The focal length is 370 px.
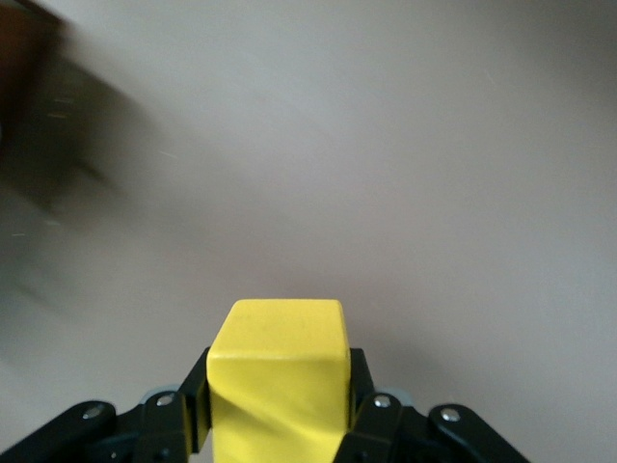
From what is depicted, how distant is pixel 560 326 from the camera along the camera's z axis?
1.240ft

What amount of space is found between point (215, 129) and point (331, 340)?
0.33m

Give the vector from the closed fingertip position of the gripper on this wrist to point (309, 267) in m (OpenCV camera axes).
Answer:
(0.010, -0.022, 0.241)

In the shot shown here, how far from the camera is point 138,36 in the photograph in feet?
1.33

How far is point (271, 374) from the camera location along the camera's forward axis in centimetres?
12.9

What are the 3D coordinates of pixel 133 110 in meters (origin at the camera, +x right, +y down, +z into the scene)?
(-0.198, -0.137, 0.414)

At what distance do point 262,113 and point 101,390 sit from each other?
0.38 meters

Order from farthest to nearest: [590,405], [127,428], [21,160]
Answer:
[21,160]
[590,405]
[127,428]

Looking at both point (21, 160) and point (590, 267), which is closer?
point (590, 267)

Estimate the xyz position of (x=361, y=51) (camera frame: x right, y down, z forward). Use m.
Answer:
(0.051, -0.186, 0.381)

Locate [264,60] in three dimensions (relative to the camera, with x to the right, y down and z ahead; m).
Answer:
(-0.049, -0.183, 0.393)

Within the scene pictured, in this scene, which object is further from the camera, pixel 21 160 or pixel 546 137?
pixel 21 160

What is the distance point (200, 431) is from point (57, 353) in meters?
0.43

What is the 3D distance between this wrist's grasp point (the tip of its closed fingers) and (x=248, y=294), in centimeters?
25.9

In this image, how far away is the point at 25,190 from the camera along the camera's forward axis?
1.436 feet

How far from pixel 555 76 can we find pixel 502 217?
145 mm

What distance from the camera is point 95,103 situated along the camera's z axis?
0.42 m

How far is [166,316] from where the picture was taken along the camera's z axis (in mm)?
429

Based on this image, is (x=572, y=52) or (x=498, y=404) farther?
(x=498, y=404)

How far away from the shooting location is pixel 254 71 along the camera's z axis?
39.5 centimetres

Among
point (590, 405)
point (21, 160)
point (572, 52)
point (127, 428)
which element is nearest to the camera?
point (127, 428)

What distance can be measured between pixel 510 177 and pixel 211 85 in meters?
0.33

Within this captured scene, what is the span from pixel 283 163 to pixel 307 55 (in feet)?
0.38

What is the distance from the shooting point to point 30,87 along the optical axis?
41.9cm

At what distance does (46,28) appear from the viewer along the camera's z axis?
39.6 centimetres

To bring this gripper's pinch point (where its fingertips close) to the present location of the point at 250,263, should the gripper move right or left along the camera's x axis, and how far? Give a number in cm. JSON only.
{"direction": "left", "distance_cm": 5.6}

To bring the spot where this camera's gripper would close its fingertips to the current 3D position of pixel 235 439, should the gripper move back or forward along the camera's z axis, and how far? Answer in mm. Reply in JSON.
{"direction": "back", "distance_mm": 30}
